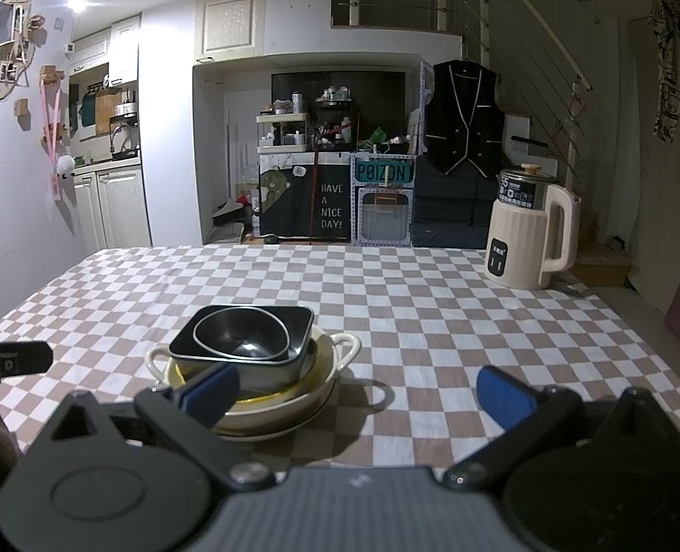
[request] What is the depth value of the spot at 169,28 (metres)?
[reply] 1.85 m
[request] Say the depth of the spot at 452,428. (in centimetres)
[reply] 35 cm
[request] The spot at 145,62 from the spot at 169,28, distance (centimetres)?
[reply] 28 cm
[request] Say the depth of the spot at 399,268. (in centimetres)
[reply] 75 cm
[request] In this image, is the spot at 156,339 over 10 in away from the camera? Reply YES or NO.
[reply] YES
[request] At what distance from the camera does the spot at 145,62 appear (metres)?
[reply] 1.95 m
